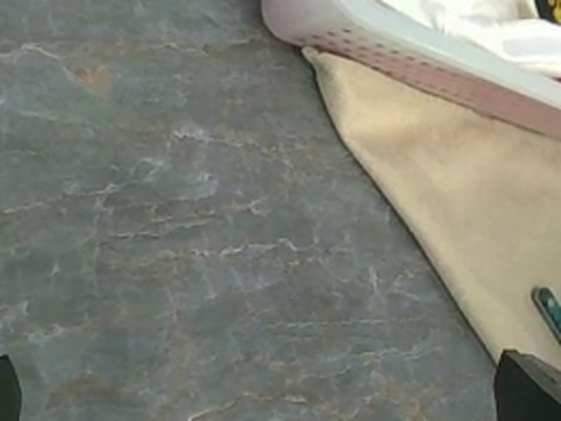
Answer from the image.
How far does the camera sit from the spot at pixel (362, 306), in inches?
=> The estimated depth of the spot at pixel (362, 306) from the camera is 18.6 inches.
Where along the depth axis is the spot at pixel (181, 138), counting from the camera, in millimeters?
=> In this image, the depth of the spot at pixel (181, 138) is roughly 429 millimeters.
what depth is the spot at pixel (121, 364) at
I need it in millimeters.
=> Along the camera's viewing axis, the spot at pixel (121, 364) is 387 millimeters out.
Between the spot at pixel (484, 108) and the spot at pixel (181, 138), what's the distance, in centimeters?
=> The real-world distance between the spot at pixel (484, 108) and the spot at pixel (181, 138) is approximately 21.1 centimeters.
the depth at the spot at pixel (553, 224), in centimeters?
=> The spot at pixel (553, 224) appears at a camera distance of 57.9 centimeters.
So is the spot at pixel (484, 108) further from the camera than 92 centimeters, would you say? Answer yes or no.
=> no
